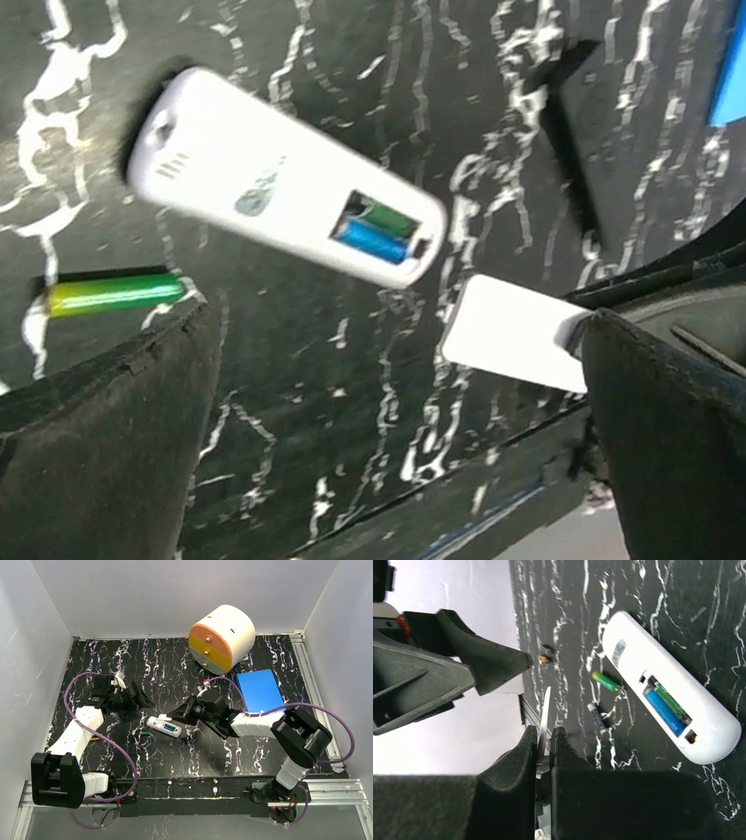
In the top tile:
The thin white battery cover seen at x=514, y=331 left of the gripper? No
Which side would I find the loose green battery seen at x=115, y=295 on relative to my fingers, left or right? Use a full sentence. The loose green battery seen at x=115, y=295 is positioned to the gripper's left.
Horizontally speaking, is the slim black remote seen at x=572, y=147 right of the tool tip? Yes
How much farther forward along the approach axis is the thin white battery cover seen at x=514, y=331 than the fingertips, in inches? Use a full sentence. Depth-wise, along the approach, the thin white battery cover seen at x=514, y=331 lies in front of the fingers by 0.9in.
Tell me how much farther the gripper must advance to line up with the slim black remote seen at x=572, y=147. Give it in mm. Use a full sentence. In the pointing direction, the distance still to close between the jaws and the slim black remote seen at x=572, y=147 is 189mm.
